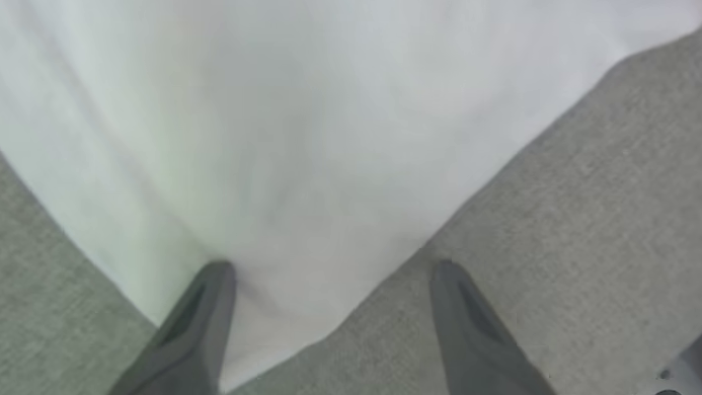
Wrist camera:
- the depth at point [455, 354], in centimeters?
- 8.5 cm
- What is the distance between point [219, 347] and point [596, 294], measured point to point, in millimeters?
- 86 mm
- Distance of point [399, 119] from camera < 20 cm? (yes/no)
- yes
